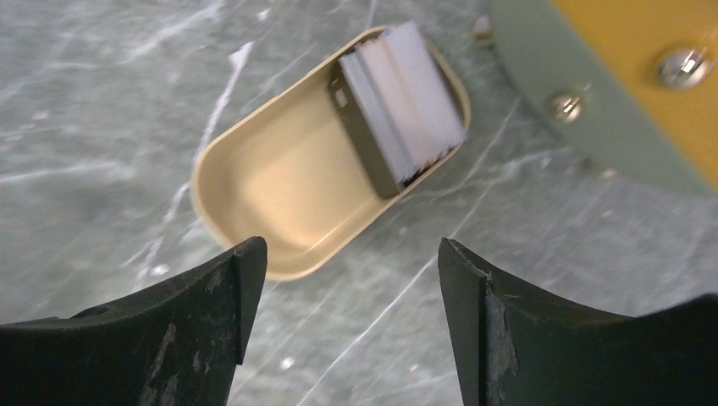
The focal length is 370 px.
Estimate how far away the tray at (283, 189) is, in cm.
25.2
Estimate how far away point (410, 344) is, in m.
0.29
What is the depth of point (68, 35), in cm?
24.7
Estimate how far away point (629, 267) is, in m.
0.33
